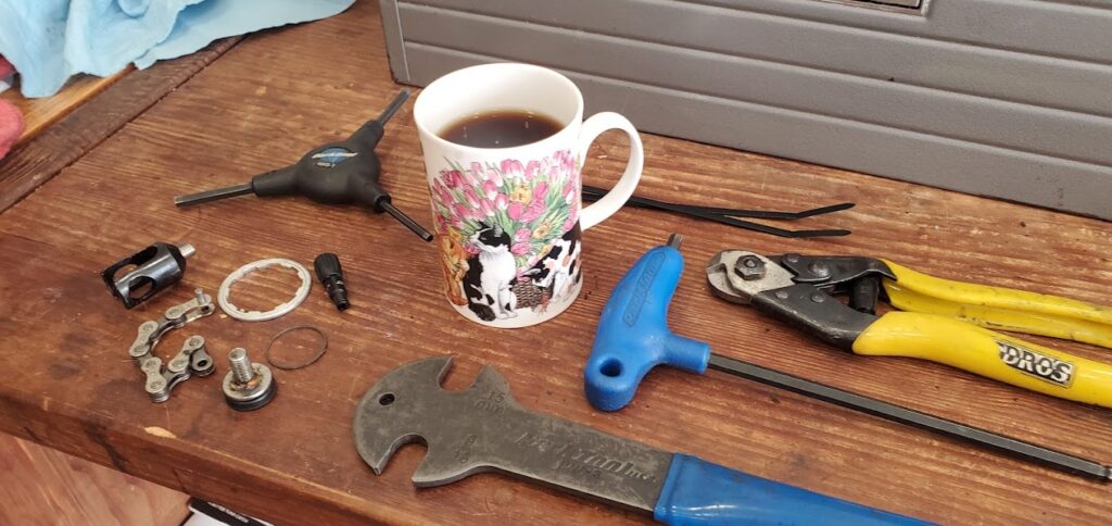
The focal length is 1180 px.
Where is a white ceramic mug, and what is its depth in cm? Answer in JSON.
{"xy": [514, 192], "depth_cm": 43.2}
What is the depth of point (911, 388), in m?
0.453
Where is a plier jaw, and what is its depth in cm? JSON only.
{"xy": [803, 290], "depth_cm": 47.3}
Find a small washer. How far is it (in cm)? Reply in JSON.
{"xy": [275, 311], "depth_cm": 48.6}
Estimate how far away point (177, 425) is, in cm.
44.5
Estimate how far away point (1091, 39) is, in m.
0.486
